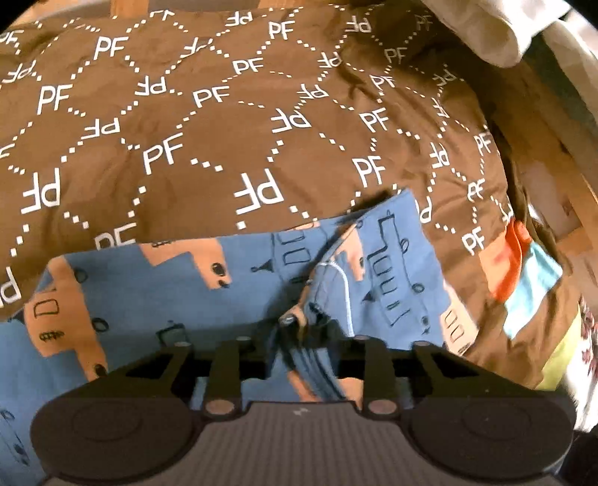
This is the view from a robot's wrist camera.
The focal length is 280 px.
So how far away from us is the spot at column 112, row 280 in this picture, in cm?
Approx. 13.4 cm

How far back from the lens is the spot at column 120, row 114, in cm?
Approx. 17.5 cm

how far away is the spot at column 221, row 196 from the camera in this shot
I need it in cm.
Approx. 16.8 cm

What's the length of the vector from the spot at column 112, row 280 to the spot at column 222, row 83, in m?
Approx. 0.196 m

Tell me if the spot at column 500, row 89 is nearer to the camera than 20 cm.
No

